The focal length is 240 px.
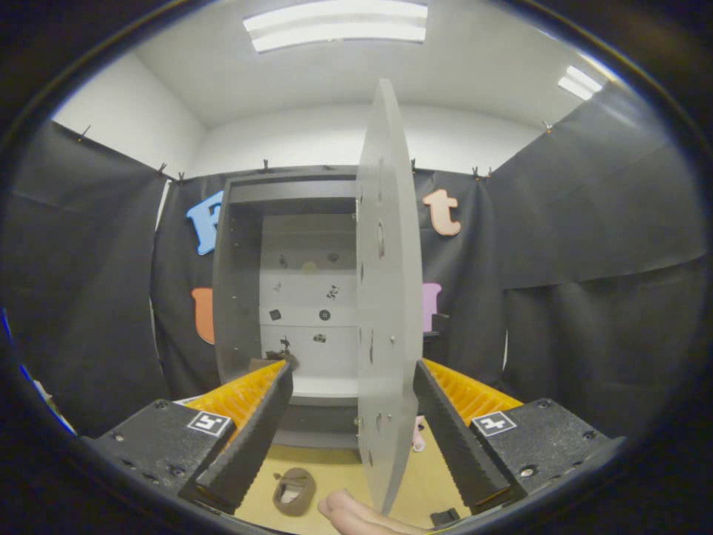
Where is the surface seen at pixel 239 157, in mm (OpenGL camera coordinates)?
(-772, 851, -1339)

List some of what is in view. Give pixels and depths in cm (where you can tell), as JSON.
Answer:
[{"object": "grey shoe cabinet", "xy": [239, 281], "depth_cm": 65.0}, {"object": "brown shoe", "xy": [293, 490]}, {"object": "yellowish floor", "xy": [329, 465]}]

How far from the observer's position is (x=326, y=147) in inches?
52.49

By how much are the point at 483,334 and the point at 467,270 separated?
1.227ft

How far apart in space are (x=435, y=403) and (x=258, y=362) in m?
0.58

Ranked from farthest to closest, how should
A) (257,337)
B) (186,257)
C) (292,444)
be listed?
(186,257) → (257,337) → (292,444)

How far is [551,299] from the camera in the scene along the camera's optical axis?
2.515ft

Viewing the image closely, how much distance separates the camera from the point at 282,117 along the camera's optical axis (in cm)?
143.9

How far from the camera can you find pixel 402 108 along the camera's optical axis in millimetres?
1405

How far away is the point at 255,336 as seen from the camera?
736mm

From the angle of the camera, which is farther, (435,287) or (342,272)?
(435,287)

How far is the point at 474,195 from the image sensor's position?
1181 mm

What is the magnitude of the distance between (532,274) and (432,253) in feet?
1.63

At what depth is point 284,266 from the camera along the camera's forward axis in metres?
0.84

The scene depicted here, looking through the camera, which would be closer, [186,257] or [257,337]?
[257,337]

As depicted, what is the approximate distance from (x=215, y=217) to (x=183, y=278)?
0.39 meters

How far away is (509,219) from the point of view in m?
1.02

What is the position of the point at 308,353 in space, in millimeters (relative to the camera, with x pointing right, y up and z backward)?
(-165, -338, -780)
